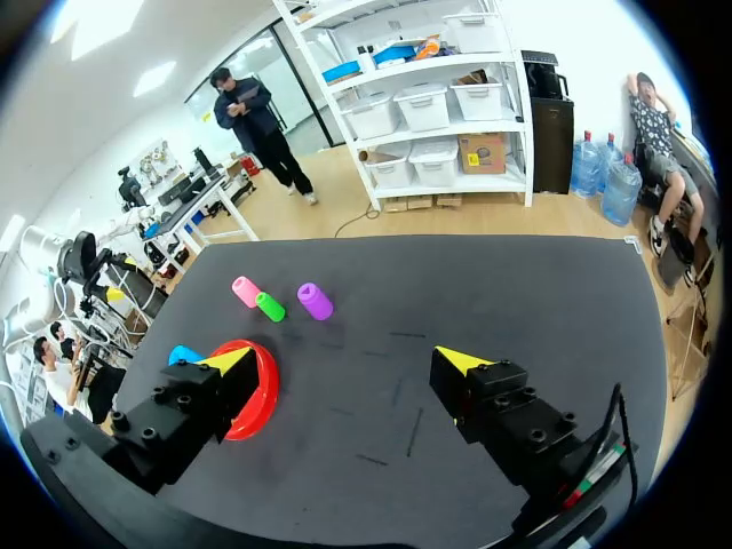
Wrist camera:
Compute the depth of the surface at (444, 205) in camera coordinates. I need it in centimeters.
The distance from the camera to the surface at (444, 205) is 152.5 centimeters.
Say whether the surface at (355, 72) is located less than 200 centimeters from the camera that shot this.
yes
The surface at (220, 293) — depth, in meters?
Looking through the camera, the surface at (220, 293) is about 0.532 meters away.
